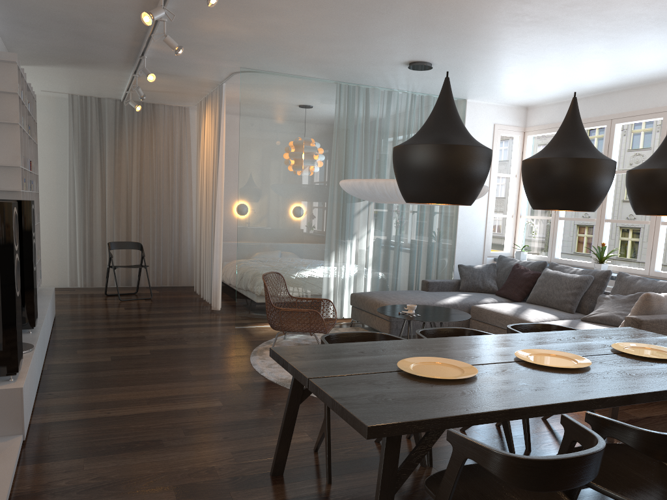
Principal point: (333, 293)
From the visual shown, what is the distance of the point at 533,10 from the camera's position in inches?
157

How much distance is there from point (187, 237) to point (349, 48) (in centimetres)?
470

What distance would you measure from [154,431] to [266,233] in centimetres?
334

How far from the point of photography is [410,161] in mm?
2286

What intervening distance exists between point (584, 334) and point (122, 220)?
703 cm

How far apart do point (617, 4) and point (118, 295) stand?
6.52m

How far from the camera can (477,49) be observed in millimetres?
4980

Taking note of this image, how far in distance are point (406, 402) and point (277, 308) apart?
328 cm

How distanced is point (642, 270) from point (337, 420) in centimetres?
405

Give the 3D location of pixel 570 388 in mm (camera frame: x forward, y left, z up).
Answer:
(2393, -984, -395)

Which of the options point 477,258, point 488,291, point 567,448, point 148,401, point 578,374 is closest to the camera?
point 567,448

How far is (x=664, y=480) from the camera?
2.22m

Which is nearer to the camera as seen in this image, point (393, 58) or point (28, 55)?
point (393, 58)

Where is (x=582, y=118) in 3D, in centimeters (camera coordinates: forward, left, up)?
(671, -290, 204)

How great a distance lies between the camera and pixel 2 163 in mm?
4512

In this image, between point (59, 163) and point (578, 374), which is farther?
point (59, 163)

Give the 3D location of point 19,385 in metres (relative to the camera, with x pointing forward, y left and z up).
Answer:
(3.19, 1.74, -0.51)

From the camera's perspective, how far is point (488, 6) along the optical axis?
3.96 metres

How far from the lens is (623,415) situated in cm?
412

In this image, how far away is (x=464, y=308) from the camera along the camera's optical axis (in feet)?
20.4

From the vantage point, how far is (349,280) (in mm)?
6914

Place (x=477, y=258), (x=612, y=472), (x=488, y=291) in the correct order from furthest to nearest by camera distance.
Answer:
(x=477, y=258) > (x=488, y=291) > (x=612, y=472)

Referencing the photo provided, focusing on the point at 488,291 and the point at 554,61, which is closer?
the point at 554,61
